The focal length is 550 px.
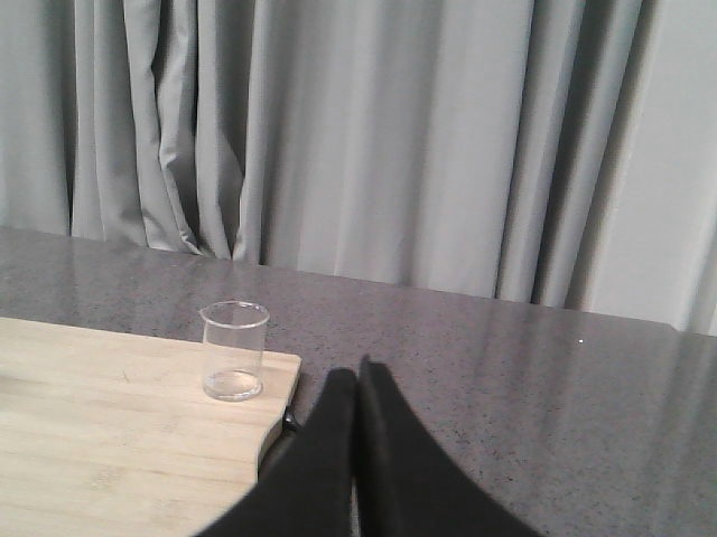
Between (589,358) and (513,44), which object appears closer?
(589,358)

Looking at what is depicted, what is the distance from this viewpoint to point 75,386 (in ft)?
1.31

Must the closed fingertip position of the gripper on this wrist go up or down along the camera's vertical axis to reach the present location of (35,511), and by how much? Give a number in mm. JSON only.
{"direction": "down", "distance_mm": 97}

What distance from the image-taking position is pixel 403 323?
648mm

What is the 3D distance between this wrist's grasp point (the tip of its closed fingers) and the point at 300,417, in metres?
0.33

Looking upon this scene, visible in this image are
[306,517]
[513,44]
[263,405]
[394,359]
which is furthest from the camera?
[513,44]

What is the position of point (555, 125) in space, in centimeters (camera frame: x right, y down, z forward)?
(25.2, -17.1, 72.0)

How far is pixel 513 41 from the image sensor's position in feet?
2.27

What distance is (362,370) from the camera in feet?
0.36

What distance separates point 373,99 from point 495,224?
23.8cm

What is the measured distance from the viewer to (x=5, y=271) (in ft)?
2.14

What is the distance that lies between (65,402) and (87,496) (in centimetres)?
10.5

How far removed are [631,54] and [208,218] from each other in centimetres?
60.3

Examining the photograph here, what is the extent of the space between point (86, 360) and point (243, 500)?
16.60 inches

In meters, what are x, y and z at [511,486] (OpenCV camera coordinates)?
(0.102, 0.157, 0.378)

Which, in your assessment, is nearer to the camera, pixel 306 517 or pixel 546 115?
pixel 306 517

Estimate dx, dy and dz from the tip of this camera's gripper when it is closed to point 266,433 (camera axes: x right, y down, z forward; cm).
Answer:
(-6.6, 8.7, 25.3)

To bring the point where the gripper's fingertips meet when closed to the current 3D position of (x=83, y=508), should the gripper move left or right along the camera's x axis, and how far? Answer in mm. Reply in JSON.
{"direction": "left", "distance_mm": 145}

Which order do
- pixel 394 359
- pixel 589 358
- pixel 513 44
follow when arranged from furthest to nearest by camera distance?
pixel 513 44
pixel 589 358
pixel 394 359

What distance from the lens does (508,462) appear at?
40.4 cm

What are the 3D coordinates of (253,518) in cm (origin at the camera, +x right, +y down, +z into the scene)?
(-1.3, 3.1, 6.5)

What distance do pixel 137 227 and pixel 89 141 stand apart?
0.14m

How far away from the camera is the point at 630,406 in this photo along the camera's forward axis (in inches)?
20.19

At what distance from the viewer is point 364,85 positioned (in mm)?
728

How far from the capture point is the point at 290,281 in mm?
748

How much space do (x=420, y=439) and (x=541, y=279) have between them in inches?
29.52

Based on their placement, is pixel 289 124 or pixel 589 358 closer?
pixel 589 358
